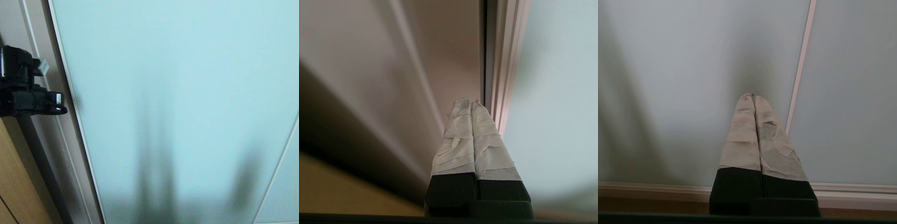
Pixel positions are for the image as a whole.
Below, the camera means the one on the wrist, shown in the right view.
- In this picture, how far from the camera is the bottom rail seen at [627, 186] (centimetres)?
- Around 77 centimetres.
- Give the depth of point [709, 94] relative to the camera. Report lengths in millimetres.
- It's roughly 547 millimetres from the lens.
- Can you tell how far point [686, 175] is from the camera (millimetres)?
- It's roughly 746 millimetres from the lens.
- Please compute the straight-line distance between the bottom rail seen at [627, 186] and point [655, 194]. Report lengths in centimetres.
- 11 centimetres or so.
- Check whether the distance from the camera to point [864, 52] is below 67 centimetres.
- yes
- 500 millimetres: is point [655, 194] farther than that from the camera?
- yes
